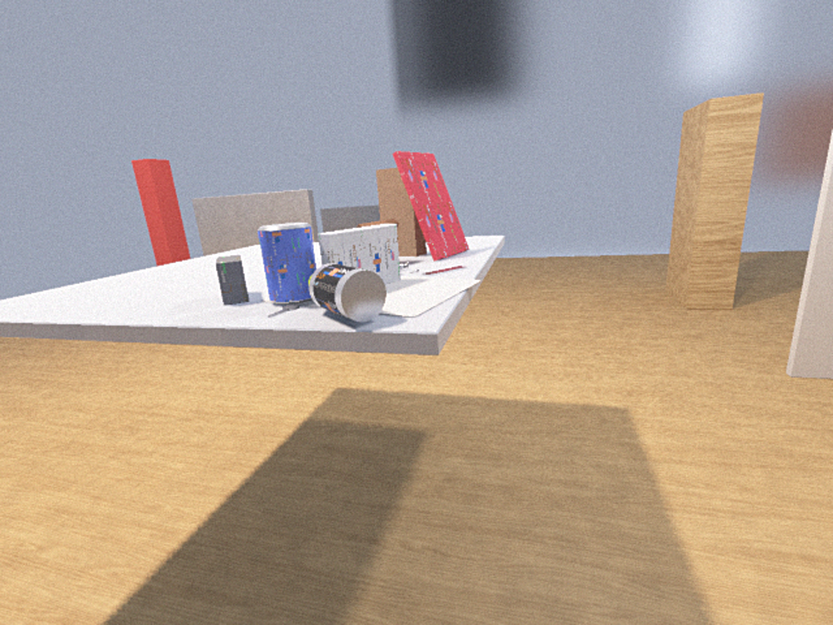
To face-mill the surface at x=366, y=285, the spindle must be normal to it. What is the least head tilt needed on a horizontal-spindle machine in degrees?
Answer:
0°
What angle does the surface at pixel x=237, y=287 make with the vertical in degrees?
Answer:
0°
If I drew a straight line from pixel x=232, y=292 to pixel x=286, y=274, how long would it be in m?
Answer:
0.11 m
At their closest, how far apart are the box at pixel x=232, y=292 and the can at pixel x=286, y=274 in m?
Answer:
0.04 m
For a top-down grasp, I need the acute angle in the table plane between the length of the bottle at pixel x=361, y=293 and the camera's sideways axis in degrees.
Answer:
53°
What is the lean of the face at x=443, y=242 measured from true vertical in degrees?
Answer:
21°
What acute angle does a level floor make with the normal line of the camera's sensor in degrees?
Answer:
16°
